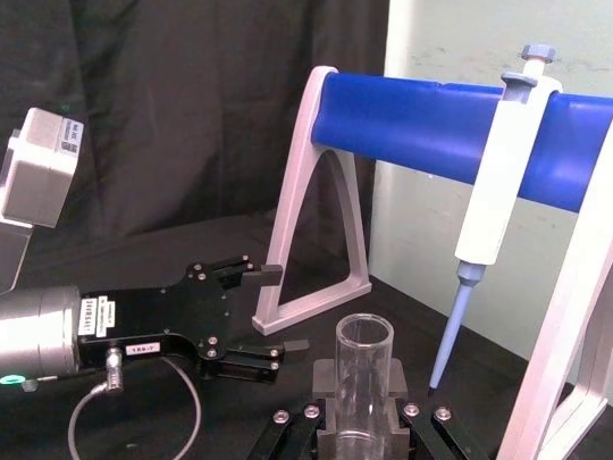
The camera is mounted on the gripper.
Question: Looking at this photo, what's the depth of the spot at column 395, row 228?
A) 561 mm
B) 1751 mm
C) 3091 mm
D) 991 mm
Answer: D) 991 mm

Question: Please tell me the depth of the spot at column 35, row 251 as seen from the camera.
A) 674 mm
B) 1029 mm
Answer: A) 674 mm

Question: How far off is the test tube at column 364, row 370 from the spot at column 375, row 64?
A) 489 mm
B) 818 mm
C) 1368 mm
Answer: B) 818 mm

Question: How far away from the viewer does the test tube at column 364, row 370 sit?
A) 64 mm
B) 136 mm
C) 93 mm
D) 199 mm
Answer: B) 136 mm

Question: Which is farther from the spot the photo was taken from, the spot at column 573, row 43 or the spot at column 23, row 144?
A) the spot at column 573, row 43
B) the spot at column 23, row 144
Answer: A) the spot at column 573, row 43

